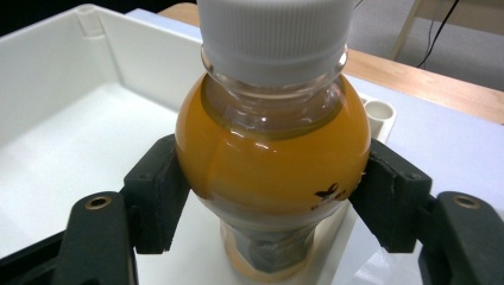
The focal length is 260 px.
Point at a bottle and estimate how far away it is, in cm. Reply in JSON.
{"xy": [271, 130], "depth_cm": 6.7}
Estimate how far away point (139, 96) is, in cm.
29.0
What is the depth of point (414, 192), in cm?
7.3
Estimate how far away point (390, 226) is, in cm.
7.8
